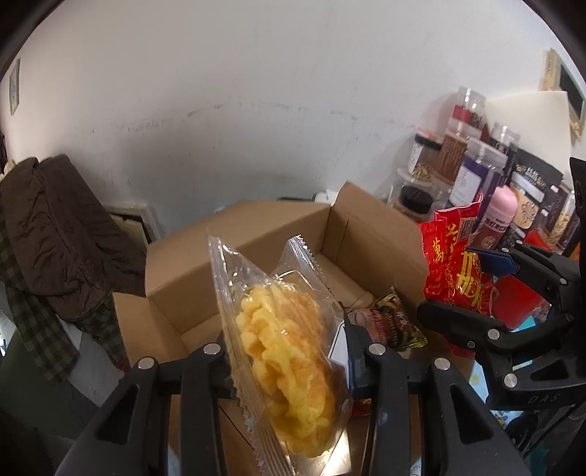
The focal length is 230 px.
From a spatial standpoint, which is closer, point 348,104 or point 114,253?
point 348,104

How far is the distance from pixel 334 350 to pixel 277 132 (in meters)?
0.423

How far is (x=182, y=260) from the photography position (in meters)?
0.210

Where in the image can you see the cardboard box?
[234, 238]

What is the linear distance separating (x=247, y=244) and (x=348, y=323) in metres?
0.148

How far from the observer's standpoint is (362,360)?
72mm

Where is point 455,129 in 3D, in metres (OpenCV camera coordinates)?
(0.244, -0.178, 0.235)

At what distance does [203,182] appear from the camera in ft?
1.687

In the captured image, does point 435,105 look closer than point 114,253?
Yes

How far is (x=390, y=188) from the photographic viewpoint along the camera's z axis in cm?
42.8

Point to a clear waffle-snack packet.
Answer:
[282,348]

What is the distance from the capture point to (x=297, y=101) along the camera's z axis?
355 millimetres

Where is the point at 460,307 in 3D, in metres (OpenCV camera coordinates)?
(0.095, 0.033, 0.097)

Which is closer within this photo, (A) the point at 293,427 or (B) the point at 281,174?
(A) the point at 293,427

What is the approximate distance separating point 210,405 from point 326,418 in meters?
0.043

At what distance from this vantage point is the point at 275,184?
486 mm

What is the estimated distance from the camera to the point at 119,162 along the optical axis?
504 mm

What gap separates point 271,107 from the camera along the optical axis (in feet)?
1.212

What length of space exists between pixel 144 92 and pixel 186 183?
28.0 cm
